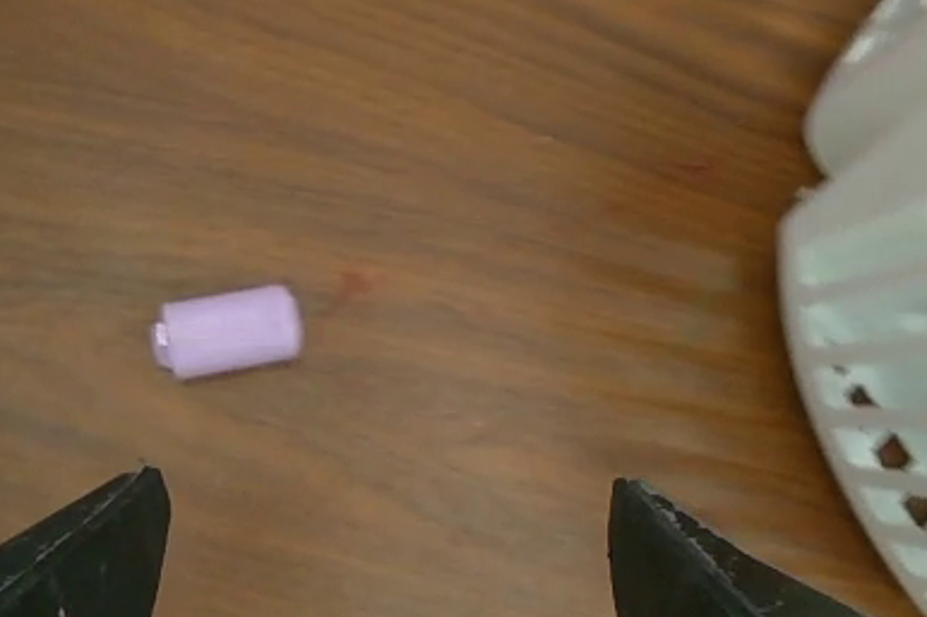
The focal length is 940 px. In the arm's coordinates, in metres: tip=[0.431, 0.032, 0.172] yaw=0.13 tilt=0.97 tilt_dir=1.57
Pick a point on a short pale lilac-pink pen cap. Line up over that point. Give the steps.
Short pale lilac-pink pen cap: pixel (236, 330)
Spot straight below the gripper: (307, 475)
Error right in the picture ≈ -0.023 m
Error up in the picture ≈ 0.044 m
Picture right, in the arm's axes = (cos(yaw), sin(yaw)) = (cos(0.13), sin(0.13)) = (0.992, 0.130)
Picture up, in the arm's axes = (-sin(yaw), cos(yaw)) = (-0.130, 0.992)
Move = error right * picture right + error up * picture up = -0.023 * (0.992, 0.130) + 0.044 * (-0.130, 0.992) = (-0.029, 0.041) m
New position = tip + move = (0.431, 0.032) + (-0.029, 0.041) = (0.402, 0.073) m
Distance to move = sqrt((-0.029)^2 + 0.041^2) = 0.050 m
Lined up before moving (within 0.02 m)? 0.050 >= 0.02, so no
